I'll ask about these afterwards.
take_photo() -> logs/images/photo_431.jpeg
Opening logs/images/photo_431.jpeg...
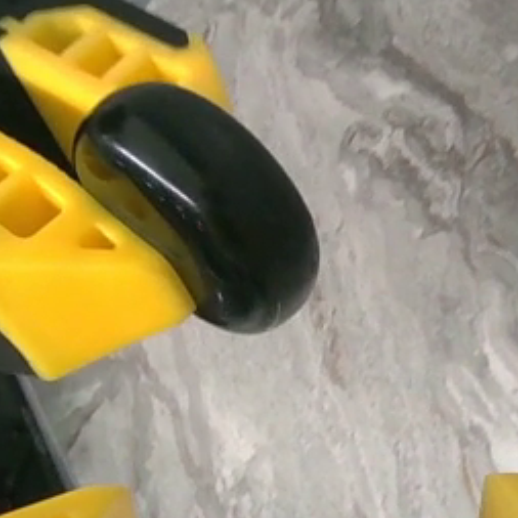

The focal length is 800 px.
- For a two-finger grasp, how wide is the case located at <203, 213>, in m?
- Around 0.025 m.
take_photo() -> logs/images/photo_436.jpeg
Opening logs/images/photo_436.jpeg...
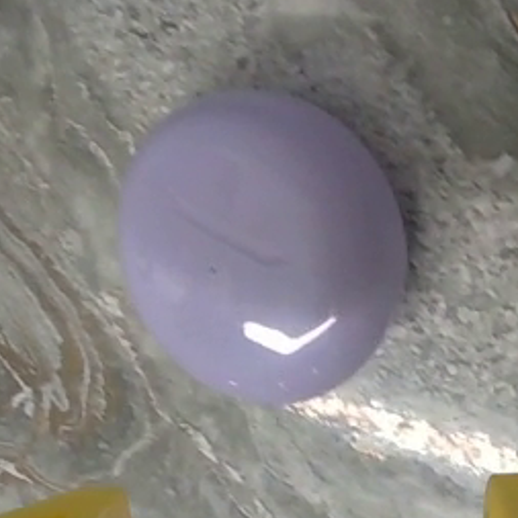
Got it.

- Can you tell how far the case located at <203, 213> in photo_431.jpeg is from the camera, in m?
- Around 0.124 m.
